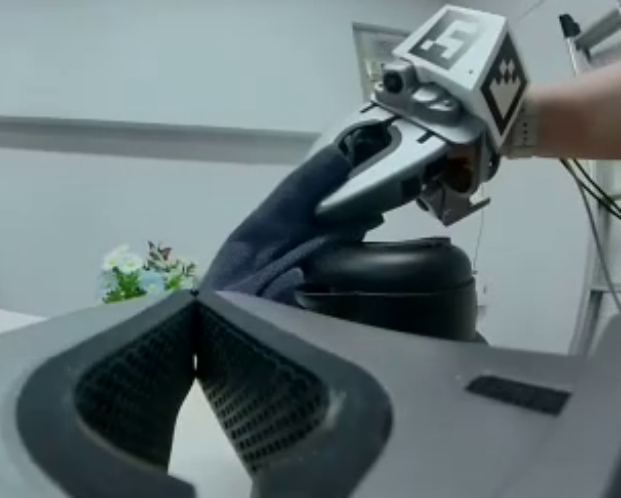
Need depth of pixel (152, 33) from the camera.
129.3 centimeters.

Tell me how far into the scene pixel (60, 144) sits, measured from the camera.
126.1 centimeters from the camera.

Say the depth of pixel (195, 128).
Pixel (195, 128) sits about 147.1 centimeters away.

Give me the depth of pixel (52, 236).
Somewhere near 131.7 centimeters.

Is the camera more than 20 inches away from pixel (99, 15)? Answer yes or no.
Yes

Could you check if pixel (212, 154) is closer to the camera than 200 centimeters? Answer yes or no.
Yes

